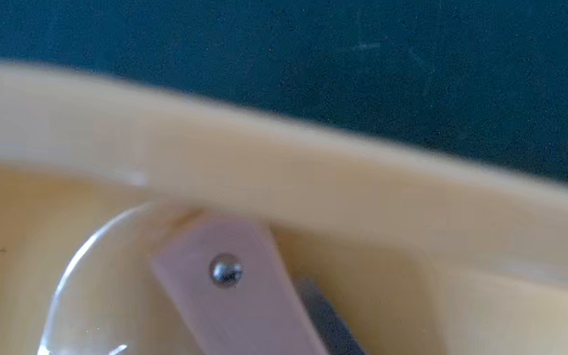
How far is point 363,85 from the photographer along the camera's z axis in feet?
0.288

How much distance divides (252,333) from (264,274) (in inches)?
0.42

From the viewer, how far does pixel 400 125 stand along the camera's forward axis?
88mm

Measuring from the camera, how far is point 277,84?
89mm

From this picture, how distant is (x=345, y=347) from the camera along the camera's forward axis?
0.091 m

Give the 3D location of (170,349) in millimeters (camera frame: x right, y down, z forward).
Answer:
(-22, 31, 94)

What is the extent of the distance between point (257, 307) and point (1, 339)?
5.1 centimetres

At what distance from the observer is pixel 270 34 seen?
8.8cm

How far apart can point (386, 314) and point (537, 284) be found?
30mm

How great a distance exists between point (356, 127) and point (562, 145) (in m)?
0.040

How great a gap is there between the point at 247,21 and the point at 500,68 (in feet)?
0.161

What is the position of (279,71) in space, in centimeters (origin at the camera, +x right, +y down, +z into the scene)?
(0.0, -1.9, 8.9)

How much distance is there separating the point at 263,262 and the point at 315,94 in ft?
0.102

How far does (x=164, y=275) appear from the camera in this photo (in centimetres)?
8.9

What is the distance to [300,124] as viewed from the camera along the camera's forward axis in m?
0.090

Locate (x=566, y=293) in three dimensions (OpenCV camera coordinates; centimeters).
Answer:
(5.6, 2.1, 8.7)

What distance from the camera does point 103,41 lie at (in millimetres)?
91

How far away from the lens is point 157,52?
91 millimetres
